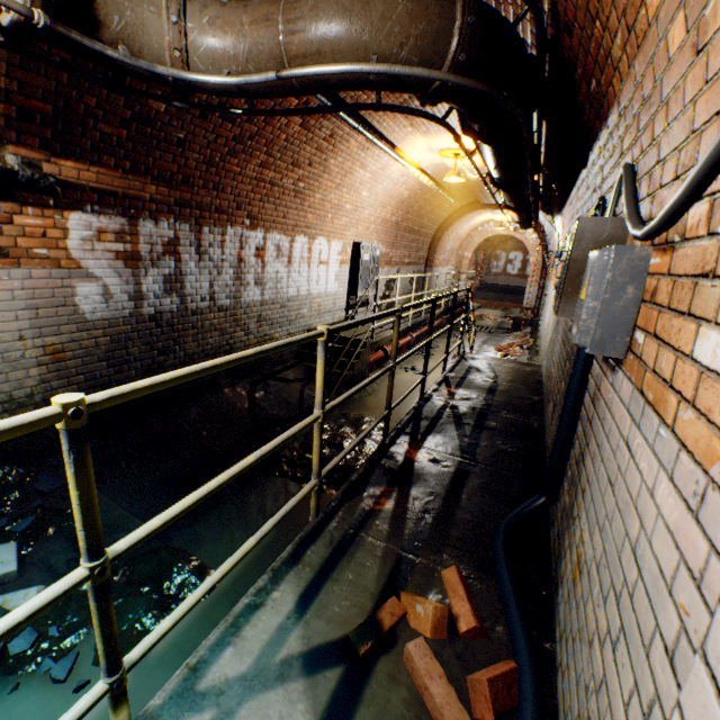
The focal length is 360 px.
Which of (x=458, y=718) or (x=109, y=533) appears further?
(x=109, y=533)

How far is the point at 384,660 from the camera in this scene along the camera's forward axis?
154 cm

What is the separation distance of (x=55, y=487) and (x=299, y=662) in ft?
10.4

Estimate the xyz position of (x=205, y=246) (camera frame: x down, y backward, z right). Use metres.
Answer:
(-1.55, -4.94, -2.12)

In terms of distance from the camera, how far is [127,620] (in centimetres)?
250

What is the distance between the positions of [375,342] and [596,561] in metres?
6.56

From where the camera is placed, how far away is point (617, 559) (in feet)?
3.62

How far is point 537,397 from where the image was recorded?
479cm

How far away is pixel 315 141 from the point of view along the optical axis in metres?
5.59

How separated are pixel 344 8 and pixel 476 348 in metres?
10.7

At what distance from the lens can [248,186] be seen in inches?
205

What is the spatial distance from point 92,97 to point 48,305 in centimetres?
193

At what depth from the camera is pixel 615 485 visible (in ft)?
4.06

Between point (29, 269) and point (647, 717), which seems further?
point (29, 269)

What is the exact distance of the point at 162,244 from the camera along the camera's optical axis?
438 cm

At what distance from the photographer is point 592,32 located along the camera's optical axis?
1.81m

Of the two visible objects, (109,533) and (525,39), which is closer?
(525,39)

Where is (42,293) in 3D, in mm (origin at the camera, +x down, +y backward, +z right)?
(-634, -3412, -3012)

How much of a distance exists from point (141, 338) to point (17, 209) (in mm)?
1676

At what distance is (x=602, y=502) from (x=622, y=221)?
120 cm

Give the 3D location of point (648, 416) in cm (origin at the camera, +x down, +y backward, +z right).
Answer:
(17, -105, 85)

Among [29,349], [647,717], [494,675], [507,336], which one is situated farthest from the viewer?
[507,336]

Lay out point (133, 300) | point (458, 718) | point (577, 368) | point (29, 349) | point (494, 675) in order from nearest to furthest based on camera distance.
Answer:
point (458, 718), point (494, 675), point (577, 368), point (29, 349), point (133, 300)
